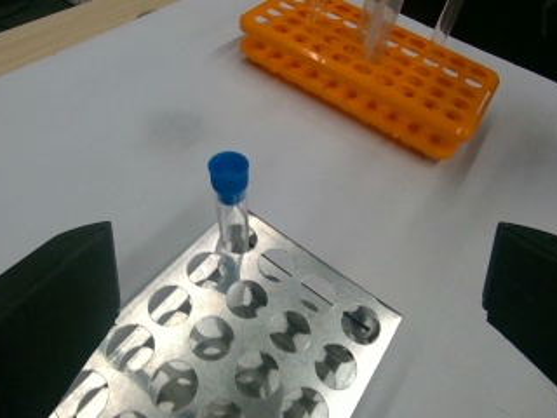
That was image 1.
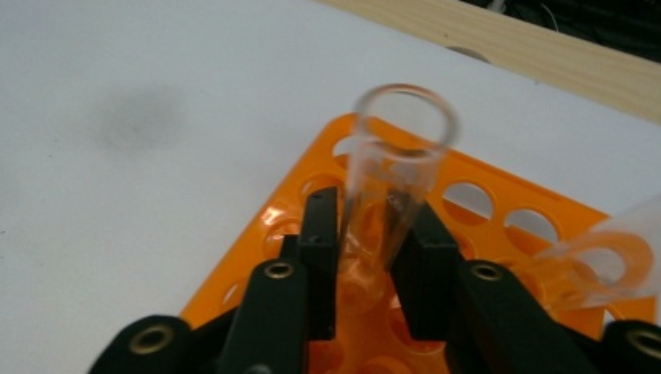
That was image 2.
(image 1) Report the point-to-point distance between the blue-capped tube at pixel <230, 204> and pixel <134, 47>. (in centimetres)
30.8 cm
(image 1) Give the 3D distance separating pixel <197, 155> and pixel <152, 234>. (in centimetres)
8.3 cm
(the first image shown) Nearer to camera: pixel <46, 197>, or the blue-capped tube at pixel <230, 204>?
the blue-capped tube at pixel <230, 204>
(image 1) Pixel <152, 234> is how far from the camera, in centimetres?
26.4 cm
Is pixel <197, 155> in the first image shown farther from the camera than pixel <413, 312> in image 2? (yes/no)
yes
